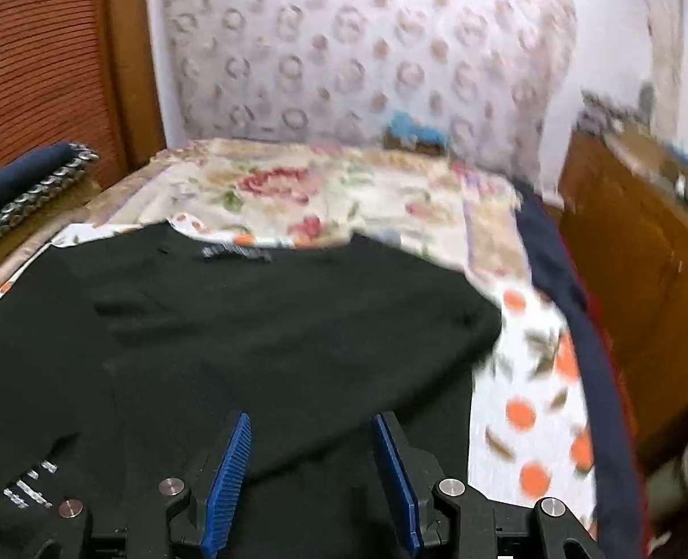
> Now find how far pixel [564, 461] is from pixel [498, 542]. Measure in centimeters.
It comes to 14.3 centimeters.
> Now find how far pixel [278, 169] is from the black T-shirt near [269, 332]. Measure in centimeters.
It comes to 102.0 centimeters.
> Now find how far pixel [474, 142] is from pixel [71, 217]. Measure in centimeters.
It comes to 179.2 centimeters.
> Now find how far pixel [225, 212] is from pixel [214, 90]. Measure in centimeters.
It comes to 131.0 centimeters.
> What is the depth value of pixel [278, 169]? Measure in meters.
The depth is 1.117 meters.
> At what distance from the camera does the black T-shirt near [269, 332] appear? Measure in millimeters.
Somewhere near 193 millimeters.
